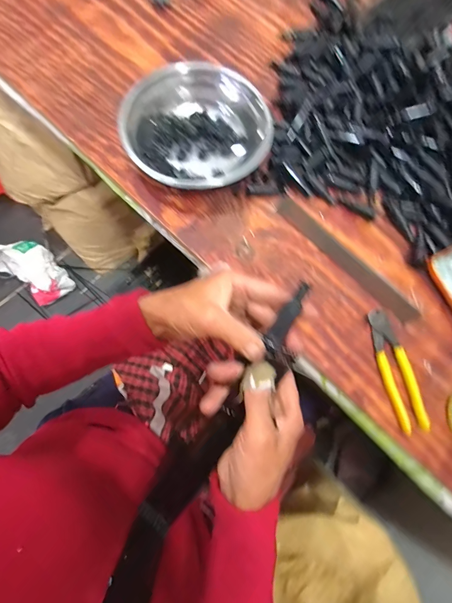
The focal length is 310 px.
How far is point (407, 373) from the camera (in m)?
0.421
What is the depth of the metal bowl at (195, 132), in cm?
48.8
